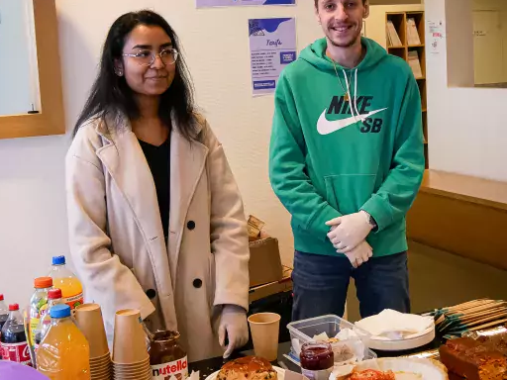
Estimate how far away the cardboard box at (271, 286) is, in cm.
271.3
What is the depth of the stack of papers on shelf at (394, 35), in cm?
711.9
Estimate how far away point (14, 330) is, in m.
1.652
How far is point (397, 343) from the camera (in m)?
1.513
